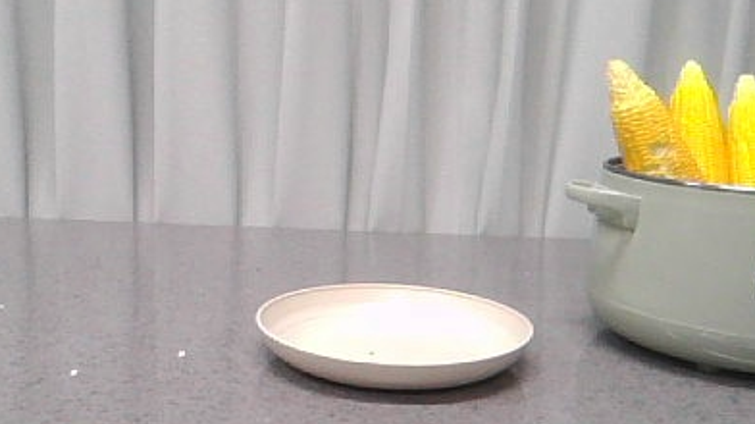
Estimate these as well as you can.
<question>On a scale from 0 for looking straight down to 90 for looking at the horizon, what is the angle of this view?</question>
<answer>About 80°</answer>
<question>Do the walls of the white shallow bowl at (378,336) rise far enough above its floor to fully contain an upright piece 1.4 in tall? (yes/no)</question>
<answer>No</answer>
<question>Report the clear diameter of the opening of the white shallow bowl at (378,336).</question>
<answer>About 7.2 in</answer>
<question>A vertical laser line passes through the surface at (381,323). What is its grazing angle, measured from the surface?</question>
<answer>About 82°</answer>
